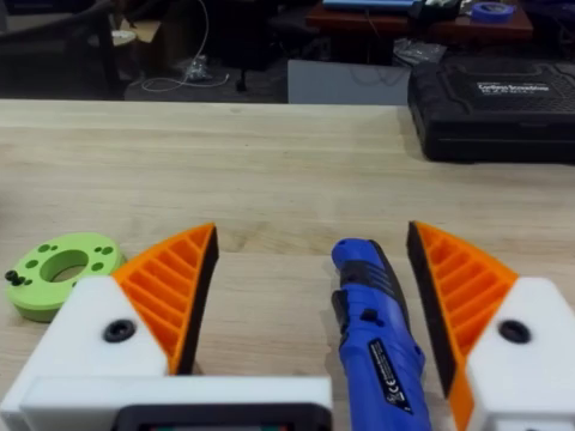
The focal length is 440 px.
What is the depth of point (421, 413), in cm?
24.8
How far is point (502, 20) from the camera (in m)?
1.29
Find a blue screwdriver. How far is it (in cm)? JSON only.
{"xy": [377, 323], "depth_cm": 29.9}
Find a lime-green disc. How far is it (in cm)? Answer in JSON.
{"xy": [61, 269], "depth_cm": 38.6}
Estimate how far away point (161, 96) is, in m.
2.66
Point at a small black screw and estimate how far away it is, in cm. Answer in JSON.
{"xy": [11, 278], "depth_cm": 34.8}
